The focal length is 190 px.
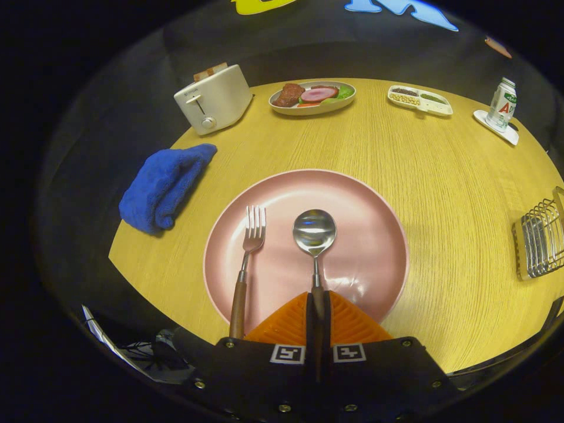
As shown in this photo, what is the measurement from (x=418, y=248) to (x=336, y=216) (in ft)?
0.317

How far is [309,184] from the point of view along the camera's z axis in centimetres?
22.5

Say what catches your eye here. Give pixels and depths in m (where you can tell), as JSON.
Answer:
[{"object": "fork", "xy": [251, 241], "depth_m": 0.212}, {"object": "pink plate", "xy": [362, 211], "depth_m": 0.190}, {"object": "bottle", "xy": [502, 105]}, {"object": "small divided tray", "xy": [420, 100], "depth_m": 0.296}, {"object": "white toaster", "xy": [214, 98], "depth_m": 0.328}, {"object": "wire cutlery holder", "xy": [547, 235]}]

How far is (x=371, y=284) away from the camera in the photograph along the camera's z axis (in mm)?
150

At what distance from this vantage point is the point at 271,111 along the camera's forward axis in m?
0.423

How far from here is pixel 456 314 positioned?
100 millimetres

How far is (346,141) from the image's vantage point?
0.280 m

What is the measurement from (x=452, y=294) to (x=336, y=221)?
0.155 meters

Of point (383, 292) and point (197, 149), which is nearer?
point (383, 292)

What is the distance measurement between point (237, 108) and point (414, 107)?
406 mm

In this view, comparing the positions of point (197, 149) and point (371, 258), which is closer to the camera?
point (371, 258)

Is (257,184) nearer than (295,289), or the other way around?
(295,289)

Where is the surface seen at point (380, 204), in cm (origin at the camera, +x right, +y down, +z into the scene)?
(9.6, -0.9, 17.1)

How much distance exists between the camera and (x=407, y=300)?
0.131 m

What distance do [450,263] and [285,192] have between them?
211mm

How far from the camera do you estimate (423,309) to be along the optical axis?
11.9cm

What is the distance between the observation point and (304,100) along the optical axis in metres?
0.358

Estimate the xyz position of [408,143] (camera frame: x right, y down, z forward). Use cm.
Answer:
(19.7, -13.3, 24.5)
